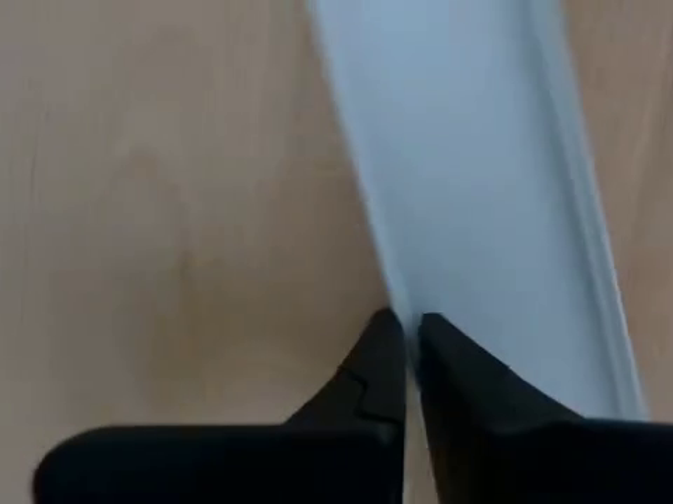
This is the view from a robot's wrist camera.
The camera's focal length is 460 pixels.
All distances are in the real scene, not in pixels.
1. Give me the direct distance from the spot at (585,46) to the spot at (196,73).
3.4 inches
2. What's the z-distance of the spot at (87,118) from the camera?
4.0 inches
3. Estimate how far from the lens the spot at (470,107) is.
4.1 inches
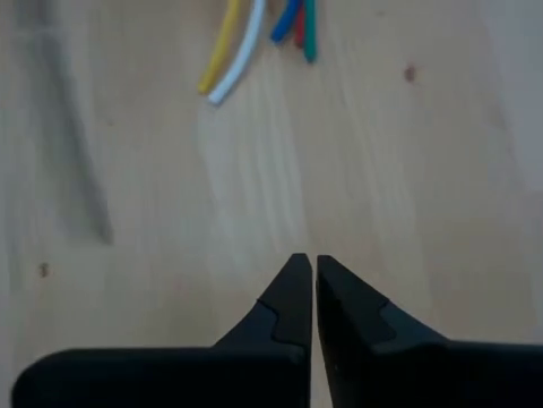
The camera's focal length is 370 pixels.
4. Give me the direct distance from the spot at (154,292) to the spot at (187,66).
4.1 inches
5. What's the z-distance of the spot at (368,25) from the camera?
6.7 inches
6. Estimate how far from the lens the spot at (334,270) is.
3.5 inches
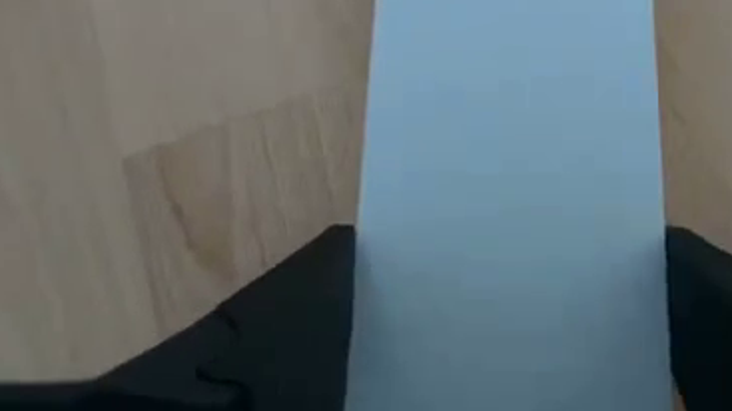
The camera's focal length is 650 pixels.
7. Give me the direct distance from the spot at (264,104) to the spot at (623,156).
2.4 inches
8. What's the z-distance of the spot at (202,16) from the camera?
4.6 inches
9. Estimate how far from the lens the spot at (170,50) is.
4.6 inches
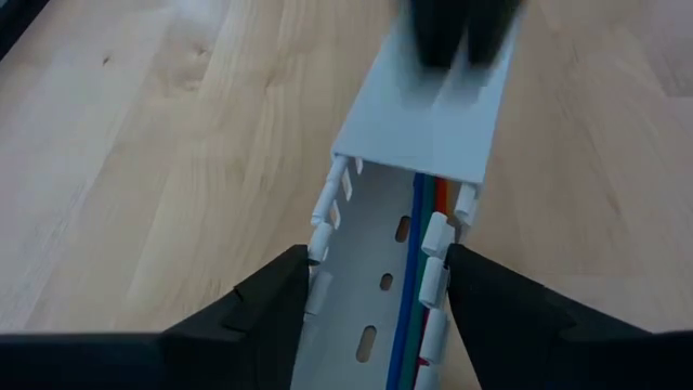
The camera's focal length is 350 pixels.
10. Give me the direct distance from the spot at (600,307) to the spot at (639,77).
5.4 inches
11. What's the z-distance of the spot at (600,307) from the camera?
5.4 inches
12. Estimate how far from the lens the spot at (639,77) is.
7.5 inches
